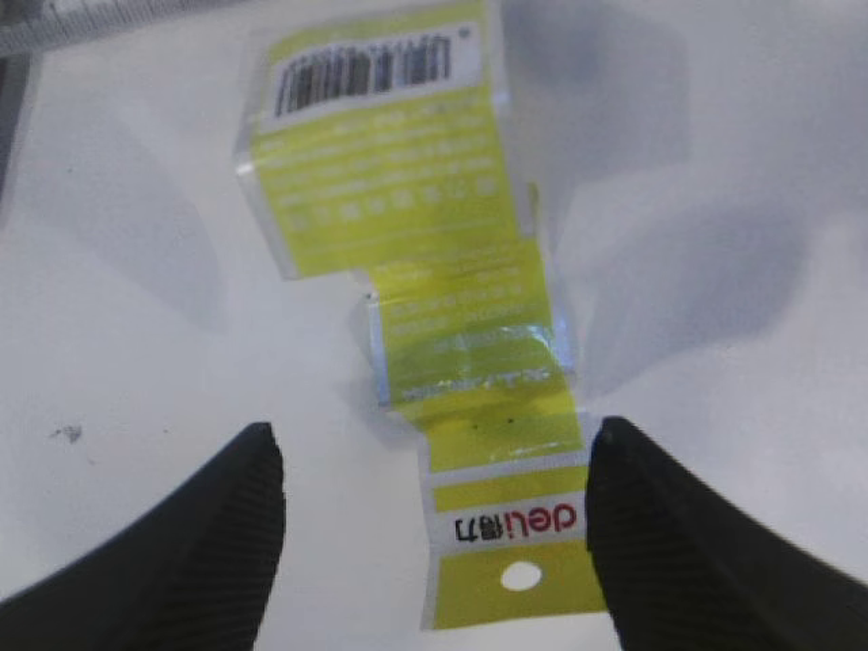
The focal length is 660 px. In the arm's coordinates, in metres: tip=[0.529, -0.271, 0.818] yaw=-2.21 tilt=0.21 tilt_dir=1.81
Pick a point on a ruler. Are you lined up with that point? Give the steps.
Ruler: at (34, 26)
Spot straight below the gripper: (435, 408)
Error right in the image ~ -0.070 m
Error up in the image ~ 0.064 m
Image right, in the arm's axes = (cos(yaw), sin(yaw)) = (cos(-2.21), sin(-2.21)) = (-0.597, -0.803)
Image up, in the arm's axes = (-sin(yaw), cos(yaw)) = (0.803, -0.597)
Move = error right * image right + error up * image up = -0.070 * (-0.597, -0.803) + 0.064 * (0.803, -0.597) = (0.093, 0.018) m
New position = tip + move = (0.529, -0.271) + (0.093, 0.018) = (0.622, -0.253) m
Length of the move = sqrt(0.093**2 + 0.018**2) = 0.095 m
Lined up (within 0.02 m)? 0.095 >= 0.02, so no
